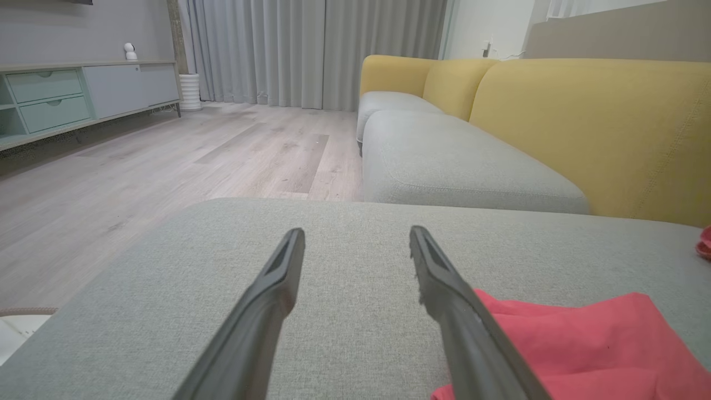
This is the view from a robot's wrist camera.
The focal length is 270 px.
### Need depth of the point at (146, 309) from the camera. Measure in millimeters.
252 mm

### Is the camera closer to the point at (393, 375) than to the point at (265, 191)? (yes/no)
Yes

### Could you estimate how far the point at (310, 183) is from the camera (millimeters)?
1454 mm

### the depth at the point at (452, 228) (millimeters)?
400 mm

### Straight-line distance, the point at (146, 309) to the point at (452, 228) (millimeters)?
380 mm

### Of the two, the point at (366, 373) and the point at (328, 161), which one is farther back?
The point at (328, 161)

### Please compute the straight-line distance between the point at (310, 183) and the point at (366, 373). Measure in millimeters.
1302 mm

